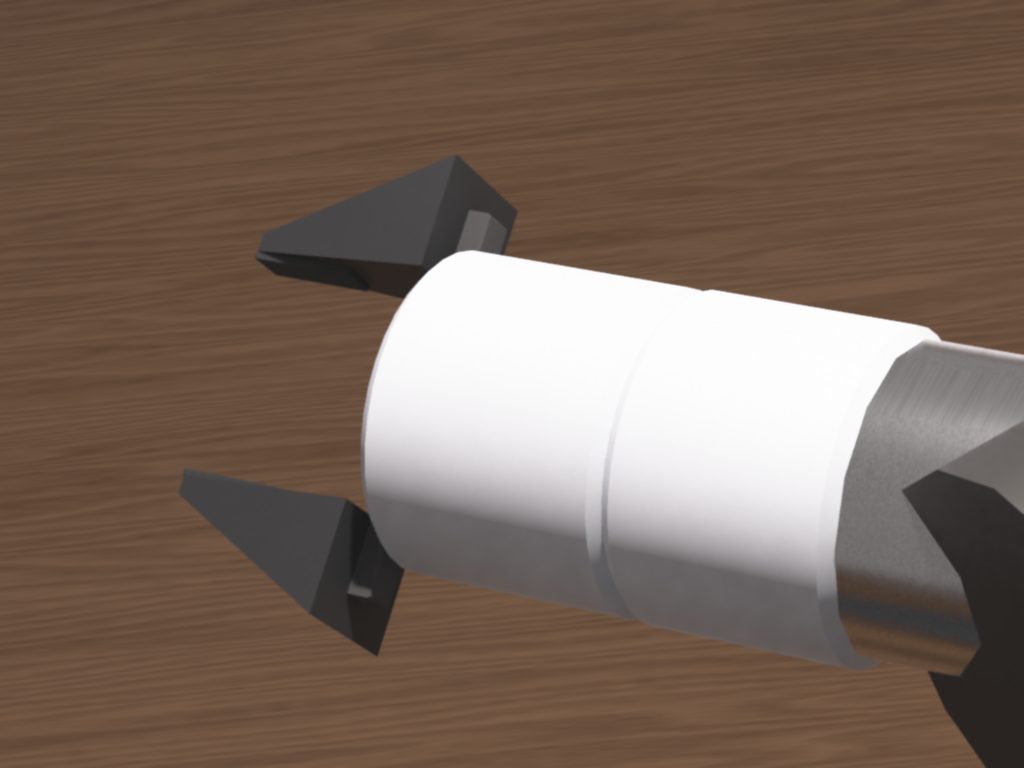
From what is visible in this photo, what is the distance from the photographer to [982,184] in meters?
2.565

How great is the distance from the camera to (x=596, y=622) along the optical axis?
7.594 ft

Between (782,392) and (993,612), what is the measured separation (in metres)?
0.066

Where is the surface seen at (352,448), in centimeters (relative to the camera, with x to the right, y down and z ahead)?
(-9.8, 4.0, 244.4)

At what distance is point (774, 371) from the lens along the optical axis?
32.70 inches

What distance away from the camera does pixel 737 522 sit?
0.825 m

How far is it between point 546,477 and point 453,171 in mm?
89

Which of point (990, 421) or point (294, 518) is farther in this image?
point (294, 518)

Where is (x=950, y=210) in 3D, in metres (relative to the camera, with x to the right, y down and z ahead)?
(0.281, -0.111, 2.550)

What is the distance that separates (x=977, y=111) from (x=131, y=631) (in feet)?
2.230

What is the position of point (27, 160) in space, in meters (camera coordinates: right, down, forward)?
(-0.327, -0.151, 2.684)

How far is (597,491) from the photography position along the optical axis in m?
0.843

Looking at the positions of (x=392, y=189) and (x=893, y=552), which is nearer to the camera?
(x=893, y=552)

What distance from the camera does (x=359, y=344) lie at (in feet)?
8.246

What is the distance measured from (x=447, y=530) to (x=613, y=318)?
0.195 feet

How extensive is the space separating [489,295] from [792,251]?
66.11 inches

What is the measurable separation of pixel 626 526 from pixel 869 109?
1818mm

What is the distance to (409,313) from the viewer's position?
87.0 cm

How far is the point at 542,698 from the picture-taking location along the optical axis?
2275 mm

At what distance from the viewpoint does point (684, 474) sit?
83.0 centimetres
